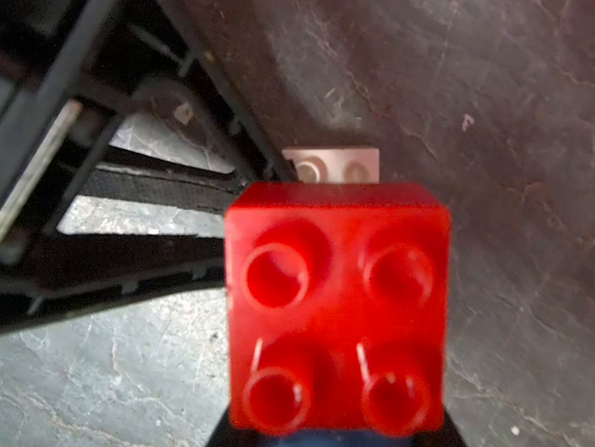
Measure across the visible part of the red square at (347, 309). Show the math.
Actual size ≈ 3.1 cm
Edge pixels: (228, 309), (445, 310)
Size in pixels = √((445 − 228)² + (310 − 309)²) = 217 px
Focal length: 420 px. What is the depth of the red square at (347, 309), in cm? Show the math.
Distance = focal length × actual size ÷ size in pixels = 420 × 3.1 ÷ 217 = 6.0 cm
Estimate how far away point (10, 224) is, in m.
0.07
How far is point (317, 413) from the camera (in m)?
0.06
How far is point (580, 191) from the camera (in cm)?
15.9
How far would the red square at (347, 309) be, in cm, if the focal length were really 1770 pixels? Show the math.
Distance = focal length × actual size ÷ size in pixels = 1770 × 3.1 ÷ 217 = 25.3 cm
